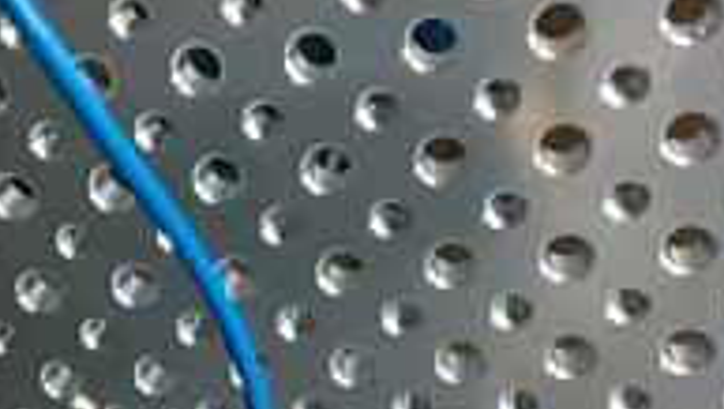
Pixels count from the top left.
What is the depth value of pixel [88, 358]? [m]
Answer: 0.221 meters
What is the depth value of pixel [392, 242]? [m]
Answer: 0.205 meters
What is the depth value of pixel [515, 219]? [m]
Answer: 0.203 meters
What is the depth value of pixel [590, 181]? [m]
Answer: 0.197 meters
